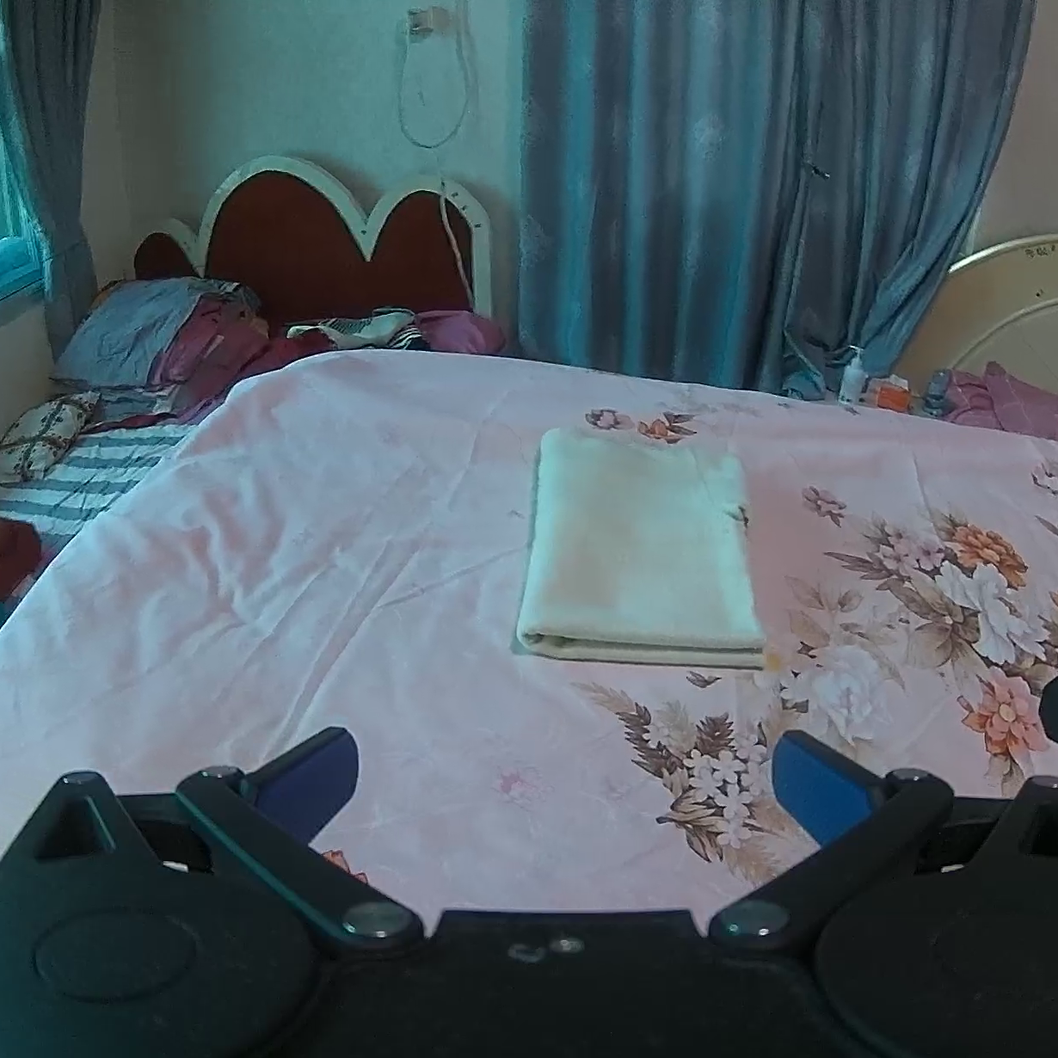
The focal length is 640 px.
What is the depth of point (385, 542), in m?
0.552
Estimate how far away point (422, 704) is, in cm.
42.1
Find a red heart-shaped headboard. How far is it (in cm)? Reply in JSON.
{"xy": [343, 246], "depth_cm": 171.5}
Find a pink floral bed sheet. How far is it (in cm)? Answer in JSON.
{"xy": [343, 551], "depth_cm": 53.8}
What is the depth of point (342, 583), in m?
0.508
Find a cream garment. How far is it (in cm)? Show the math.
Position in the image: (639, 551)
Opposite edges: (530, 540), (747, 553)
Size in the image = sqrt((747 - 530)^2 + (553 - 540)^2) = 217 px
True size ≈ 18.3 cm
Distance = focal length * true size / size in the image = 640 * 18.3 / 217 = 54.0 cm
